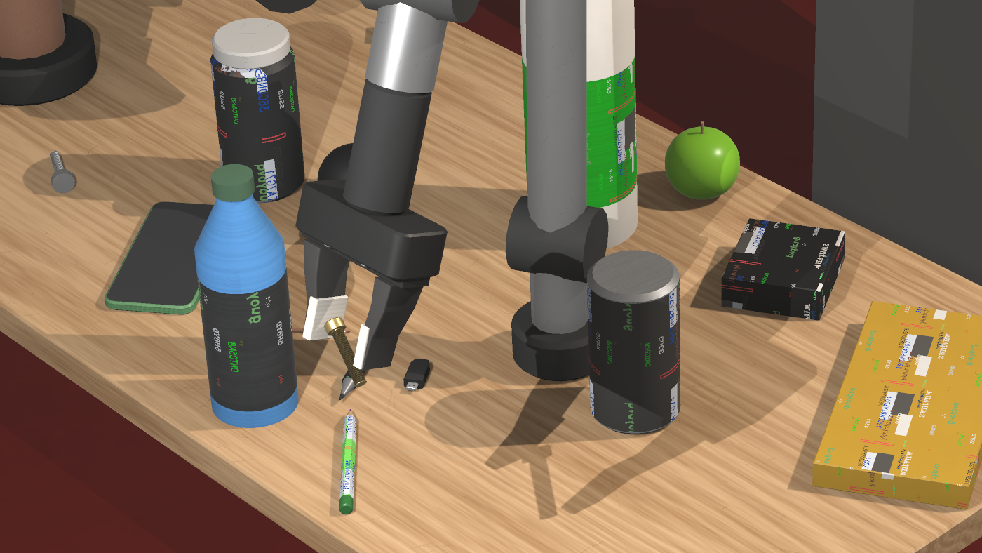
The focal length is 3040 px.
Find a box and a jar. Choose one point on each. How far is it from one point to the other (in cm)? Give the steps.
Box: at (783, 269), depth ~ 233.1 cm
Jar: at (258, 104), depth ~ 243.8 cm
Difference in the image plane ~ 43.2 cm
Depth difference = 243.8 - 233.1 = 10.7 cm
Straight-line distance = sqrt(difference in the image plane**2 + depth difference**2) = sqrt(43.2**2 + 10.7**2) = 44.5 cm
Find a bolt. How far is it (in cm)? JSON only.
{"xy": [60, 175], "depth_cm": 251.0}
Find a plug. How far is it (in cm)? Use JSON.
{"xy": [416, 374], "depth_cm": 226.7}
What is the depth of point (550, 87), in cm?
215.2
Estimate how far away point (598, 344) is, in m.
2.17
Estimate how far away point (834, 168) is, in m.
4.08
